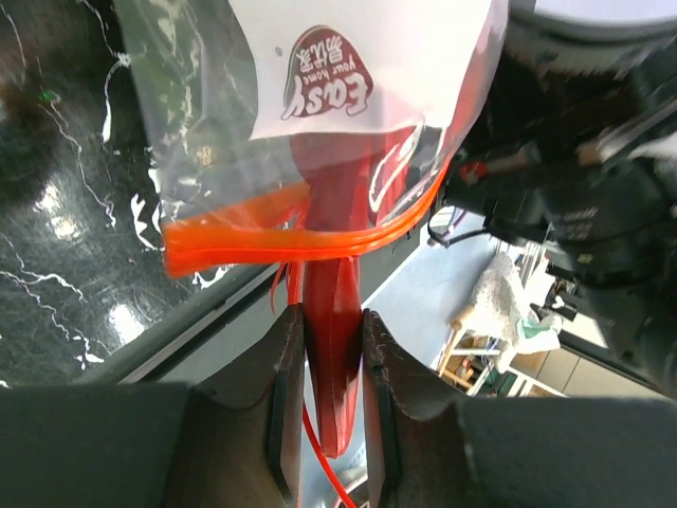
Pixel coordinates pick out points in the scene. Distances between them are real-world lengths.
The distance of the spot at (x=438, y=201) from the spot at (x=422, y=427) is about 501 millimeters.
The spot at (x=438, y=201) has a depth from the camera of 523 millimeters.
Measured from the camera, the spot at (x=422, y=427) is 44 millimeters away.
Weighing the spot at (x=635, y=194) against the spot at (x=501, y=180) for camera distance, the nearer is the spot at (x=635, y=194).
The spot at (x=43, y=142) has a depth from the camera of 178 millimeters.
